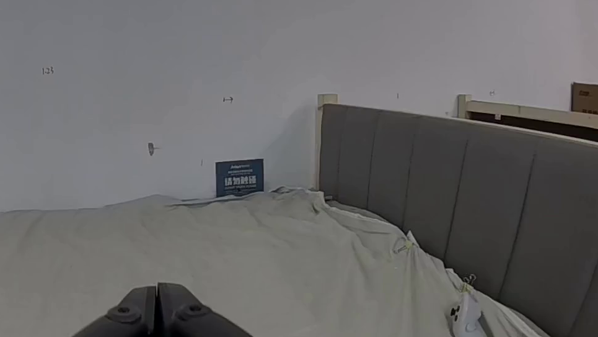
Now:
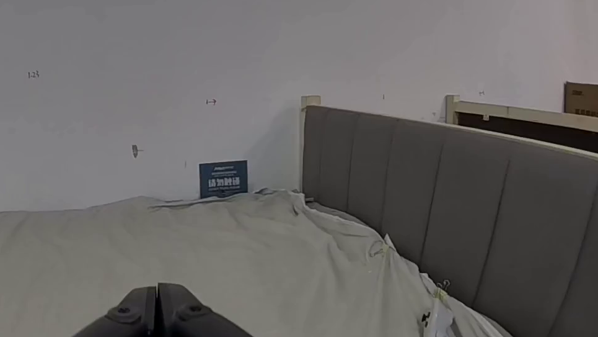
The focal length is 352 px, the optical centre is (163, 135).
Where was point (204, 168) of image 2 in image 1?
[220, 167]
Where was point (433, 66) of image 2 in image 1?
[445, 66]
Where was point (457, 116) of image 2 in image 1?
[469, 115]
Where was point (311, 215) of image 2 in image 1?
[332, 213]
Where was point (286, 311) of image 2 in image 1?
[316, 308]
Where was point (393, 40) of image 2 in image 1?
[406, 40]
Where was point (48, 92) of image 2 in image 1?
[62, 89]
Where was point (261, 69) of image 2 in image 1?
[277, 67]
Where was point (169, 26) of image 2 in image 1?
[186, 23]
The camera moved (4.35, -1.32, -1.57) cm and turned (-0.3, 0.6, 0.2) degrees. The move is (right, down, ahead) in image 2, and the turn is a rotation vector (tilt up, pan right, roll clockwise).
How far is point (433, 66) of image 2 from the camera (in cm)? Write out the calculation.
Match in image 1: (445, 66)
Lens distortion: too large to triangulate
Depth ≈ 126.7 cm
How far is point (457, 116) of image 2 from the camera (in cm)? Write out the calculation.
Match in image 1: (469, 115)
Lens distortion: too large to triangulate
Depth ≈ 126.8 cm
